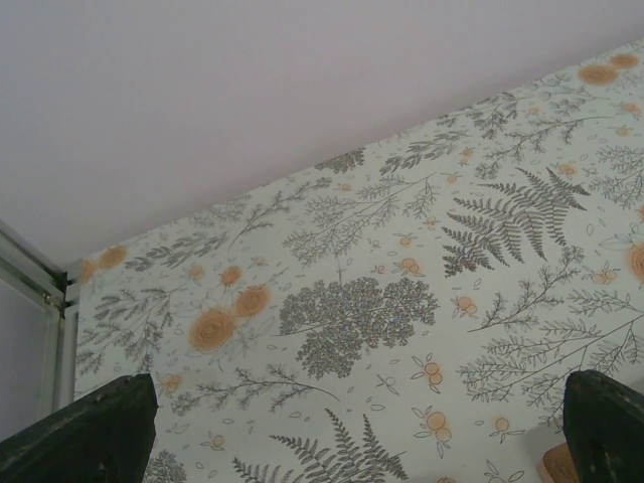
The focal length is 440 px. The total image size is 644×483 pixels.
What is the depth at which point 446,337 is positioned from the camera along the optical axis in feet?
1.06

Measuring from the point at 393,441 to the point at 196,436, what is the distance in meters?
0.14

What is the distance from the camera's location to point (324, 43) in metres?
0.41

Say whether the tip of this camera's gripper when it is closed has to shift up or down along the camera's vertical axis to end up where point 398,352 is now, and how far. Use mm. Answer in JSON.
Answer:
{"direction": "down", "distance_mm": 50}

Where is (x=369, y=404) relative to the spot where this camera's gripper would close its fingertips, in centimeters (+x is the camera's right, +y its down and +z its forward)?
(2.6, 8.1, 21.2)

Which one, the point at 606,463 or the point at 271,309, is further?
the point at 271,309

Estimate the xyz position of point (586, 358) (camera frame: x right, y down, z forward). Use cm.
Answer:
(18.4, 8.2, 29.1)

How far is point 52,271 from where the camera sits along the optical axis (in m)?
0.48

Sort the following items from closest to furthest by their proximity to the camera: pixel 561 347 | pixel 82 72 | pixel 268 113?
pixel 561 347 → pixel 82 72 → pixel 268 113

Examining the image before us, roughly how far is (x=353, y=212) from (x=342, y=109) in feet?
0.40

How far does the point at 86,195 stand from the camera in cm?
44.9

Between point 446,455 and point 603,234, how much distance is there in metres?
0.22

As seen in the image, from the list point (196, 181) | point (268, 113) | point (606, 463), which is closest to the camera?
point (606, 463)

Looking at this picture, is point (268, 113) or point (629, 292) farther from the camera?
point (268, 113)

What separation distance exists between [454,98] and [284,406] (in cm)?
38.0

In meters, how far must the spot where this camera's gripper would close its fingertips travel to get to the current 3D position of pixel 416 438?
0.22

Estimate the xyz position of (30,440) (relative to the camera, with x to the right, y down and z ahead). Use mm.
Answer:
(-44, 30, 68)

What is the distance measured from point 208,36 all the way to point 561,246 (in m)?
0.35

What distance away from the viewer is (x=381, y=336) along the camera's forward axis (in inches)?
13.28

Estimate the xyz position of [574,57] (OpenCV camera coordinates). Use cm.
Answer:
(30.4, -22.2, 50.3)

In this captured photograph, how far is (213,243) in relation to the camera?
443 mm

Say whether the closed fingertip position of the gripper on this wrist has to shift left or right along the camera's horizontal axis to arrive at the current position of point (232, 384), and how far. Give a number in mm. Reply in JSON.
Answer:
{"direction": "left", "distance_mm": 76}

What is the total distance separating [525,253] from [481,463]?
0.17 m

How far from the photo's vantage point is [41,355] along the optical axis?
43.8cm

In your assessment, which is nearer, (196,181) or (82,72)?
(82,72)

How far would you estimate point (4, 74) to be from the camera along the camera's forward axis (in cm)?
36.0

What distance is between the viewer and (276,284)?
0.39m
